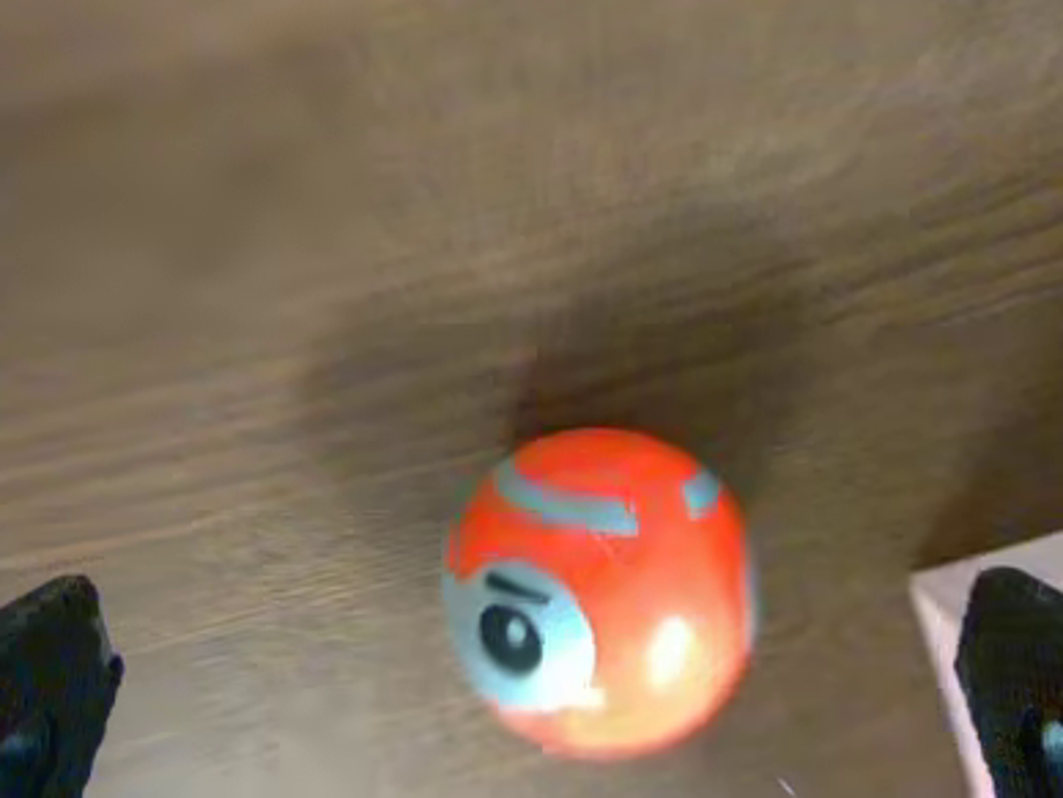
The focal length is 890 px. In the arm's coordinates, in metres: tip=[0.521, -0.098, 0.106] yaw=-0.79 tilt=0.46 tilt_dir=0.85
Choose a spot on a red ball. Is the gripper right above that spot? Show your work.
Red ball: at (601, 569)
Where the gripper would land: (554, 491)
Gap right in the image ≈ 0.009 m
Gap up in the image ≈ -0.013 m
Image right, in the arm's axes = (cos(yaw), sin(yaw)) = (cos(-0.79), sin(-0.79)) = (0.704, -0.710)
Image up, in the arm's axes = (-sin(yaw), cos(yaw)) = (0.710, 0.704)
Move = gap right * image right + gap up * image up = 0.009 * (0.704, -0.710) + (-0.013) * (0.710, 0.704) = (-0.003, -0.016) m
New position = tip + move = (0.521, -0.098) + (-0.003, -0.016) = (0.518, -0.114) m
Length of the move = sqrt((-0.003)^2 + (-0.016)^2) = 0.016 m
Lined up (within 0.02 m)? 0.016 < 0.02, so yes
